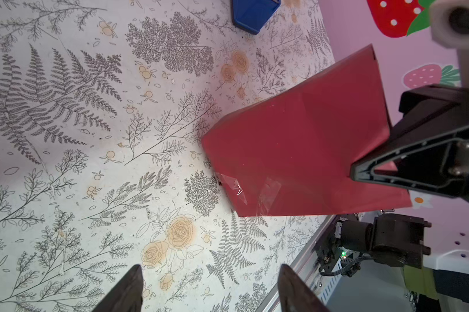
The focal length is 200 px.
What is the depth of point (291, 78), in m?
0.437
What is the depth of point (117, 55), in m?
0.240
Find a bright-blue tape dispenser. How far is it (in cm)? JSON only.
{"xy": [252, 5], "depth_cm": 31.8}
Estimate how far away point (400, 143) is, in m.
0.148
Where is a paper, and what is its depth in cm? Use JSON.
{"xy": [288, 149], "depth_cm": 19.6}
